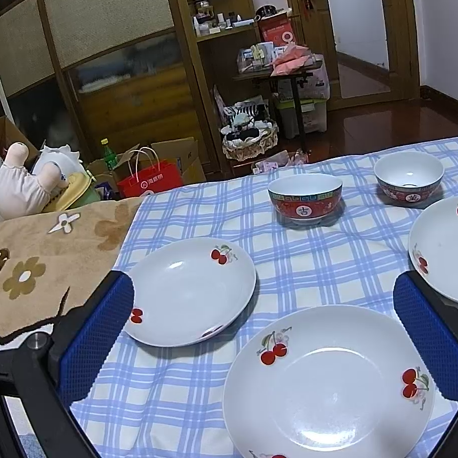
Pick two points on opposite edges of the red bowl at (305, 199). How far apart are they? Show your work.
Physical span ≈ 10.0 cm
Edges: (270, 198), (341, 198)
Span in pixels = 341 - 270 = 71 px
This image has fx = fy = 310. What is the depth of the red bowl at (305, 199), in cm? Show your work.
Depth = focal length * physical span / span in pixels = 310 * 10.0 / 71 = 43.7 cm
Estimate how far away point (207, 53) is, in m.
1.470
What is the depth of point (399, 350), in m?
0.243
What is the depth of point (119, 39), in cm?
123.0
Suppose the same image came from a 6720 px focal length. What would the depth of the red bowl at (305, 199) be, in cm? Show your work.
Depth = focal length * physical span / span in pixels = 6720 * 10.0 / 71 = 946.5 cm
